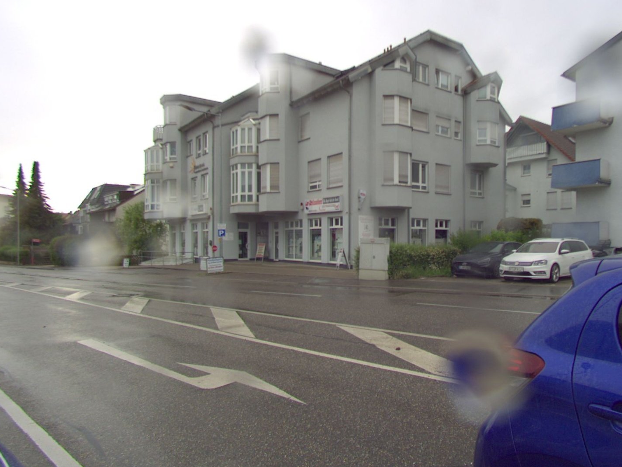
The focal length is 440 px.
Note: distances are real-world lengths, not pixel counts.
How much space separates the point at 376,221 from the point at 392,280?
706cm

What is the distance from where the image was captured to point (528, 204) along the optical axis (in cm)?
3832

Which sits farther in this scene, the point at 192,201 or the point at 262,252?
the point at 192,201

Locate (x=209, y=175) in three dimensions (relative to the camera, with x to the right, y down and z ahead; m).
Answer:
(-6.76, -3.79, 30.01)

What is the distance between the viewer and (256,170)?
90.6 ft

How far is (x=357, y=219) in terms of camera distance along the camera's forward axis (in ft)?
72.2

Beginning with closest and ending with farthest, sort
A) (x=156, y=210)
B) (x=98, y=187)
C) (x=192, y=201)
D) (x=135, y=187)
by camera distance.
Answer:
(x=192, y=201) → (x=156, y=210) → (x=135, y=187) → (x=98, y=187)

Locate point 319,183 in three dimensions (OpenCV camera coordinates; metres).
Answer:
(0.49, -2.74, 24.74)

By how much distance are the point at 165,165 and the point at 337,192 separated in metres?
16.9

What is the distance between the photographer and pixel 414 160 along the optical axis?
80.0 feet

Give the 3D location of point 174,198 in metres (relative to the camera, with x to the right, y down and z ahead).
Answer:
(-10.21, -2.53, 33.85)

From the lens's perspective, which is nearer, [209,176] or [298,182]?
[298,182]

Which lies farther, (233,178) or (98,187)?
(98,187)

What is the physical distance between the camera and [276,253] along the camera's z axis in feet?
96.4

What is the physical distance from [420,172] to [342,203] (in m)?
5.58

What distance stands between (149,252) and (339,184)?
2583 centimetres

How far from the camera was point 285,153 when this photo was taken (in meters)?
25.8

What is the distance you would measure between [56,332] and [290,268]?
1666 centimetres

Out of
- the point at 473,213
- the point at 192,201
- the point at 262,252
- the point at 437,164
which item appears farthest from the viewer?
the point at 192,201

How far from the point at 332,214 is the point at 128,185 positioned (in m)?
66.4

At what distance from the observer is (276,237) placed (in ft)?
95.7

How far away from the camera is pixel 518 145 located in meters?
40.1

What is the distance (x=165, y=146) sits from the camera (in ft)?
113
